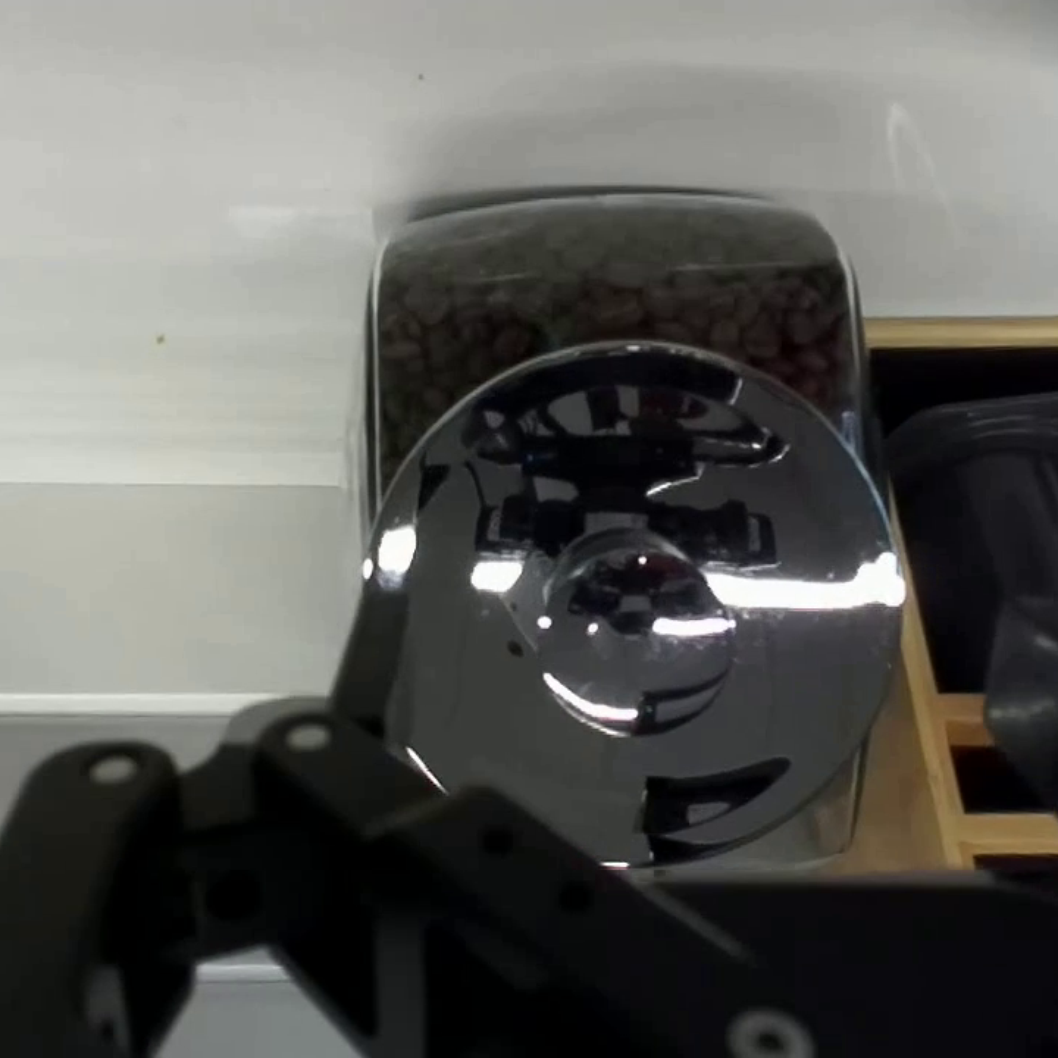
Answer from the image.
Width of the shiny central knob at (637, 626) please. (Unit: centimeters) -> 4.6
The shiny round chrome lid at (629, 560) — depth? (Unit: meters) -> 0.245
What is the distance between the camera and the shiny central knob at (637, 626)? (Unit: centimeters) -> 24.6
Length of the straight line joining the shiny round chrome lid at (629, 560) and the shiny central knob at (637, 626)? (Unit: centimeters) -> 1.5
